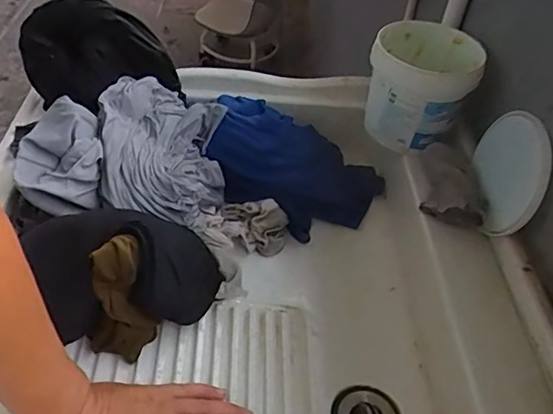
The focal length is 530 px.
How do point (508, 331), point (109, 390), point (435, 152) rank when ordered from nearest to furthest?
1. point (109, 390)
2. point (508, 331)
3. point (435, 152)

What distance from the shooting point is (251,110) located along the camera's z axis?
0.641m

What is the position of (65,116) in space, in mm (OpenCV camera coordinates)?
(-209, -89, 523)

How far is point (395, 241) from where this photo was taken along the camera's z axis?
25.05 inches

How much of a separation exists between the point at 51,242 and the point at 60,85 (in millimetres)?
253

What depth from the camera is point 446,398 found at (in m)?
0.516

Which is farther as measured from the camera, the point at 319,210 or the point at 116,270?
the point at 319,210

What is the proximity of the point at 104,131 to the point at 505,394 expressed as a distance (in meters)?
0.457

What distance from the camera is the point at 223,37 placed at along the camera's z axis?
7.465ft

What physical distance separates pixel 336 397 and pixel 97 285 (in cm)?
24.9

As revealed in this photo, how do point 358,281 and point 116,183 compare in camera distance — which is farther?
point 358,281

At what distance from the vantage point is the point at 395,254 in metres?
0.632

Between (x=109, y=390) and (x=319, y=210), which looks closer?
(x=109, y=390)

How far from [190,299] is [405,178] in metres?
0.310

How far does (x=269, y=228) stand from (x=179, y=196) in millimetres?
126

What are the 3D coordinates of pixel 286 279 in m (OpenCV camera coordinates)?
(0.011, 0.082, 0.601)

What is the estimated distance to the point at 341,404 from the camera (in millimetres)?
508

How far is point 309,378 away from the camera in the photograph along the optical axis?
52.0 centimetres

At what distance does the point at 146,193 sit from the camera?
52.6 cm

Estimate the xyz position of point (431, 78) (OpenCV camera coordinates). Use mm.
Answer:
(167, -138, 569)

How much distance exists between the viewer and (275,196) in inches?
25.16

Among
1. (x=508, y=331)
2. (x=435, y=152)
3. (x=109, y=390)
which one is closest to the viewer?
(x=109, y=390)

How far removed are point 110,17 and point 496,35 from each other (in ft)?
1.596
